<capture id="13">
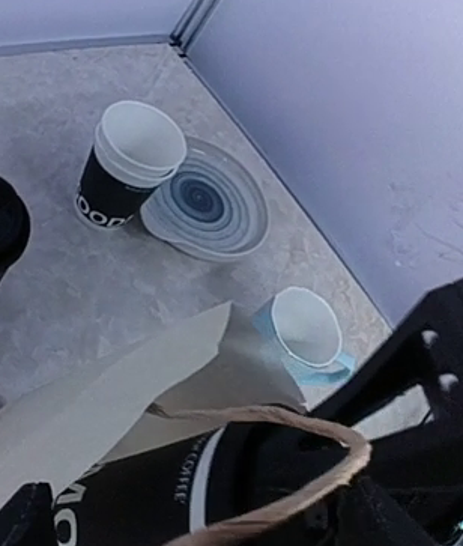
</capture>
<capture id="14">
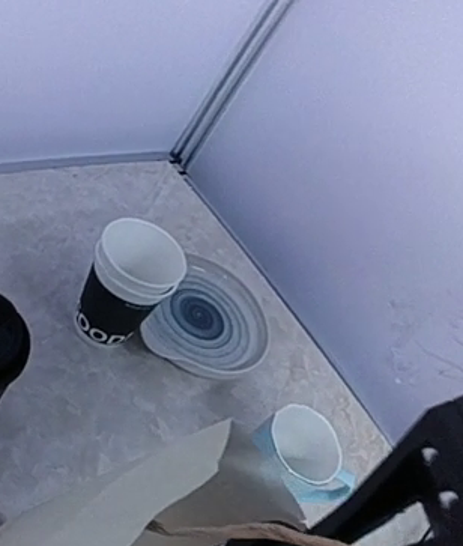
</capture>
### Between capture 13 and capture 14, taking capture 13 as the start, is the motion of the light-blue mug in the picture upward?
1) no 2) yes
1

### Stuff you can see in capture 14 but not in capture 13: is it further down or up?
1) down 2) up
2

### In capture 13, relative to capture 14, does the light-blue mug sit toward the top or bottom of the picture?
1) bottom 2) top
2

